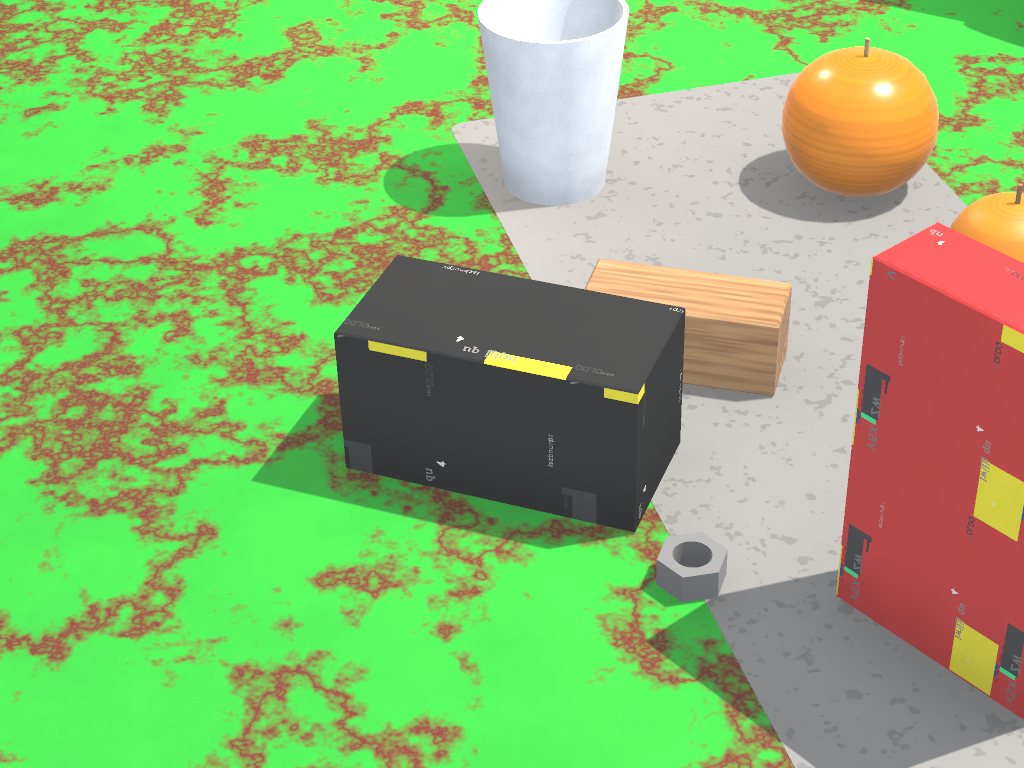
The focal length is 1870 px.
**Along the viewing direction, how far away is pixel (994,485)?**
65.8 cm.

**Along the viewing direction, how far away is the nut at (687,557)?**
76.7 cm.

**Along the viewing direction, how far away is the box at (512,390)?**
76.8 cm.

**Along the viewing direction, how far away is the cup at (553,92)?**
96.5 cm.

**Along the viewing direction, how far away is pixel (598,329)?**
78.3 cm.

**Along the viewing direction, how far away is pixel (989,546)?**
67.2 cm.

